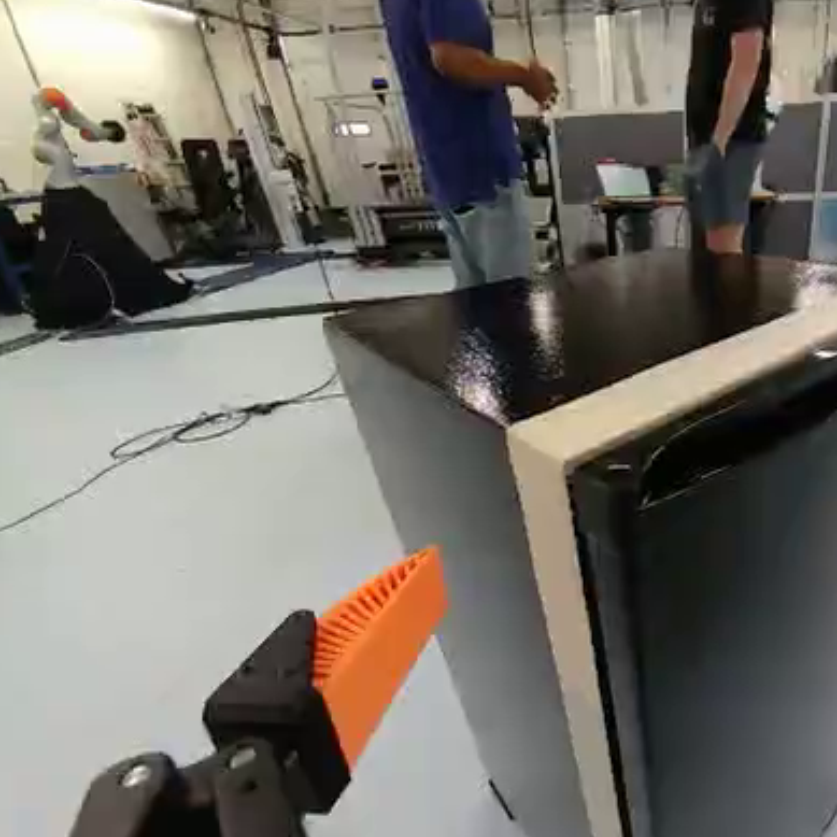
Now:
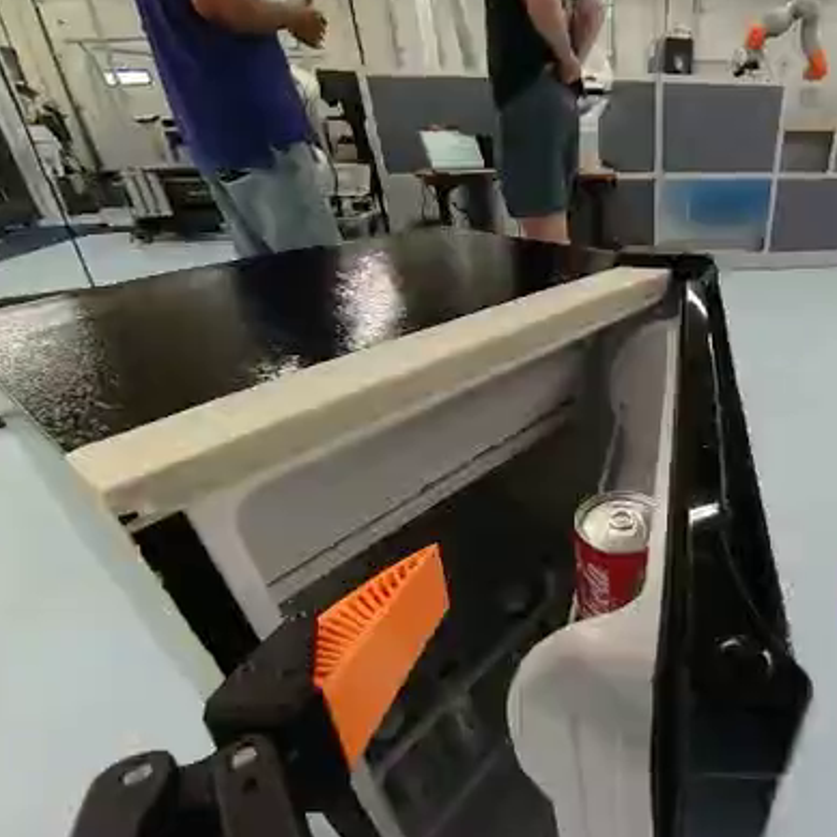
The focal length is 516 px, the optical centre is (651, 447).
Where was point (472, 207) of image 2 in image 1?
[634, 232]
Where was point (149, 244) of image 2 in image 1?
[368, 268]
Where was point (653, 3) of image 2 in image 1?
[815, 25]
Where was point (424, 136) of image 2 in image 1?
[600, 169]
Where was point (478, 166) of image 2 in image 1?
[645, 194]
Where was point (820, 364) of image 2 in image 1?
out of view
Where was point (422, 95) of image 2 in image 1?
[603, 132]
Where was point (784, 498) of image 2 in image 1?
out of view
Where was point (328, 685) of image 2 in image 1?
on the gripper
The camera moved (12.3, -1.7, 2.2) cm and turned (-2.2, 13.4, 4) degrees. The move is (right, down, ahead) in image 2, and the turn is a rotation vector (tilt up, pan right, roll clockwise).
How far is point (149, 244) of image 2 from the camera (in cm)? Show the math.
Match in image 1: (368, 268)
Lens distortion: too large to triangulate
Estimated depth: about 450.7 cm
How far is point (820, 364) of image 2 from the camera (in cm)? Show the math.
Match in image 1: out of view, so can't triangulate
Estimated depth: about 239.5 cm
